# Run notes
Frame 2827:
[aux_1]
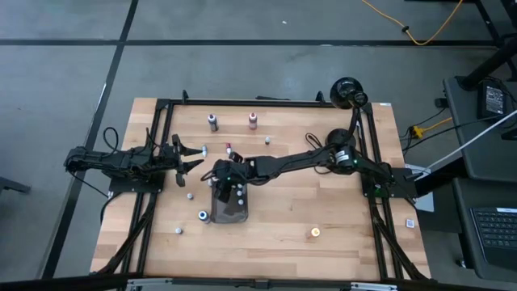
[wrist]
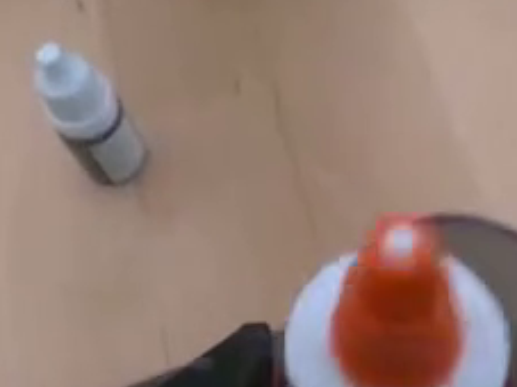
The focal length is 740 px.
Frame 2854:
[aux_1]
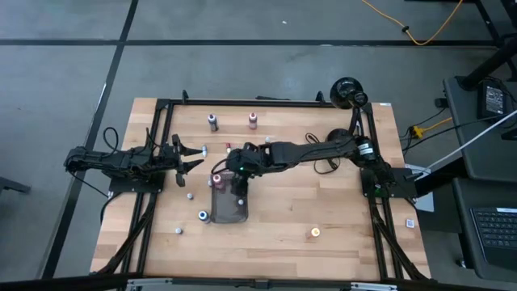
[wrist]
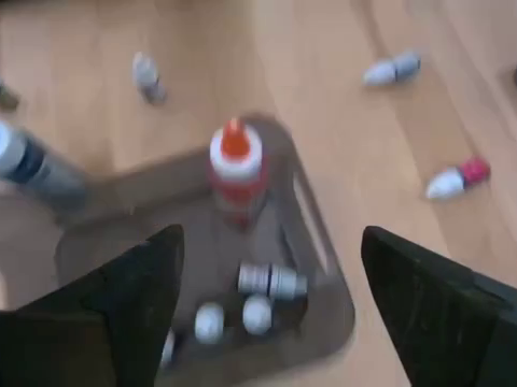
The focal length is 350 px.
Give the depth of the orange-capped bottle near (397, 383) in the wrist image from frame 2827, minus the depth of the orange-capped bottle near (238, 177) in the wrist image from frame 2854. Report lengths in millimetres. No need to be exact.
-100mm.
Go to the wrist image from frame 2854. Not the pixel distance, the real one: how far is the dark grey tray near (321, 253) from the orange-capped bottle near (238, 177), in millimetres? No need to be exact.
113mm.
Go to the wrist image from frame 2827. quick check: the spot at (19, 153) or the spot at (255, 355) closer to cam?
The spot at (255, 355).
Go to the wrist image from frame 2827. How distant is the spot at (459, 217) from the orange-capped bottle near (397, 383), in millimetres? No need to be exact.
126mm.
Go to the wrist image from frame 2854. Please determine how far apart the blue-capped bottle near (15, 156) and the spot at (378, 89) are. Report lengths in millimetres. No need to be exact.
275mm.
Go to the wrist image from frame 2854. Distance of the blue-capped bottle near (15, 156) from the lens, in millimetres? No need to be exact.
193mm.
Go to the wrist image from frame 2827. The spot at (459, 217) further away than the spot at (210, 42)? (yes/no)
No.
